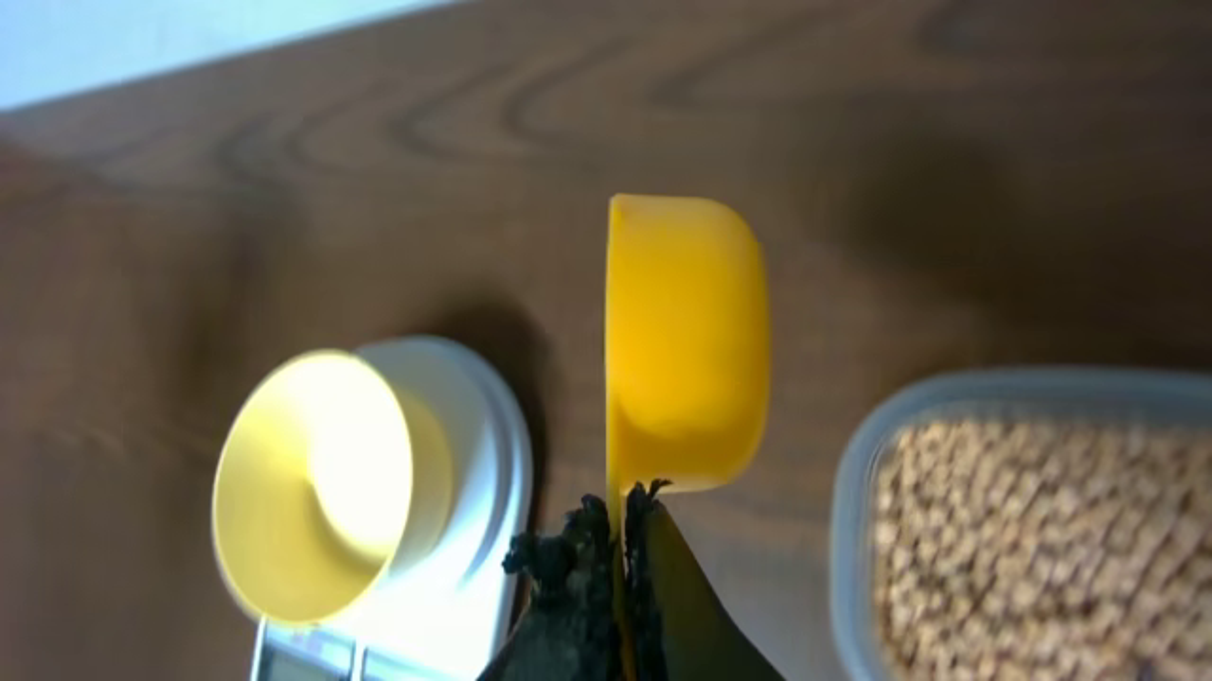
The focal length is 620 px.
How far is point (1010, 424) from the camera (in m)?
0.203
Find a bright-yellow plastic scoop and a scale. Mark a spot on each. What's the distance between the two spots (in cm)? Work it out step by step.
Bright-yellow plastic scoop: pixel (688, 309), depth ≈ 10.2 cm
Scale: pixel (427, 632), depth ≈ 29.8 cm
Offset in the image plane ≈ 17.9 cm
Depth offset = 29.8 - 10.2 = 19.6 cm
Distance = √(offset in the image plane² + depth offset²) = √(17.9² + 19.6²) = 26.5 cm
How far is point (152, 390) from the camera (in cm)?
46.5
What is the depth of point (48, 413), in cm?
51.2
